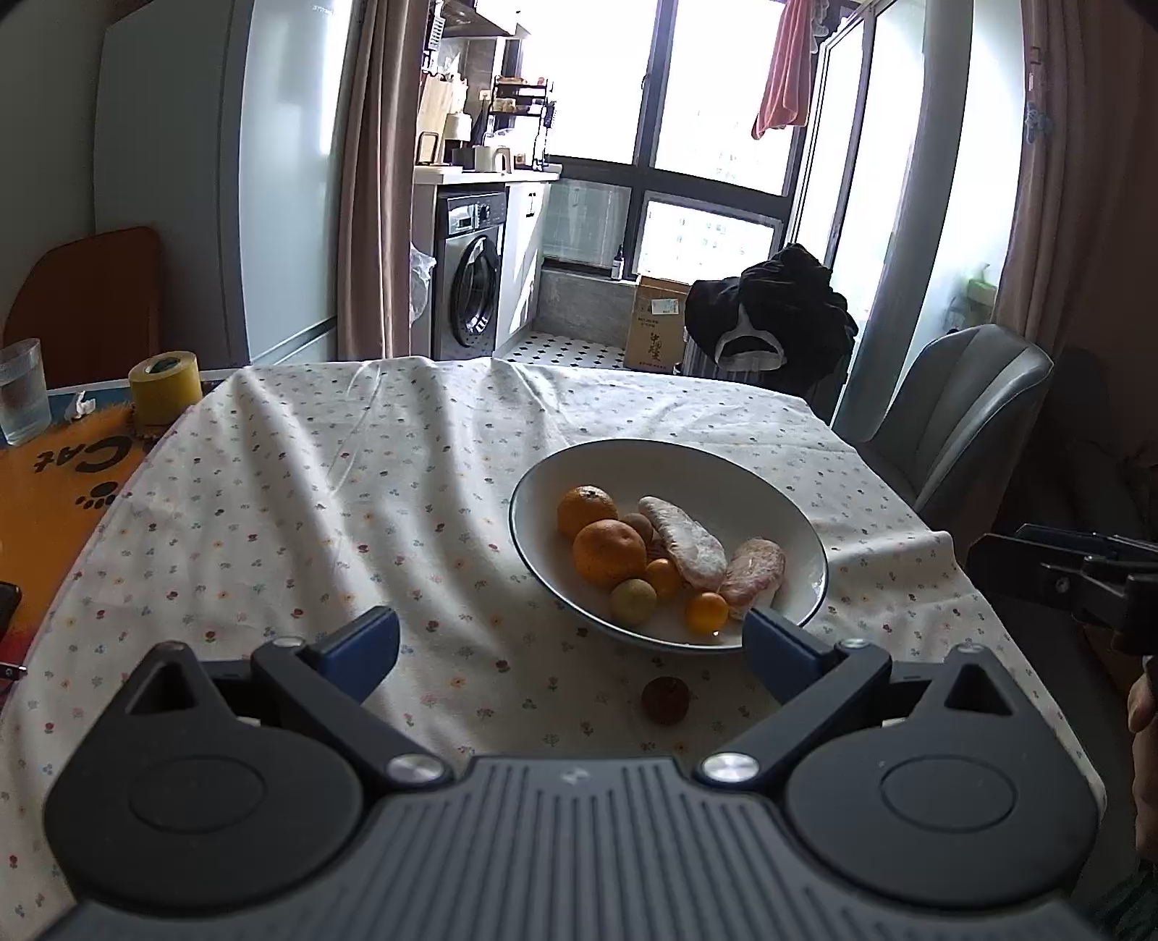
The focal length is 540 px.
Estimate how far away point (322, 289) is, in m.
1.10
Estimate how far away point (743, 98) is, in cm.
214.9
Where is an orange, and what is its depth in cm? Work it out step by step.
Location: (609, 554)
Opposite edges: (576, 565), (641, 540)
Size in the image = √((641 − 576)² + (565 − 540)²) = 70 px
Actual size ≈ 4.1 cm
Distance from the camera = focal length × actual size / size in the image = 540 × 4.1 / 70 = 31.6 cm
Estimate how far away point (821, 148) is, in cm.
199.2
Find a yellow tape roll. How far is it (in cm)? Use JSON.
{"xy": [163, 384], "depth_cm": 41.0}
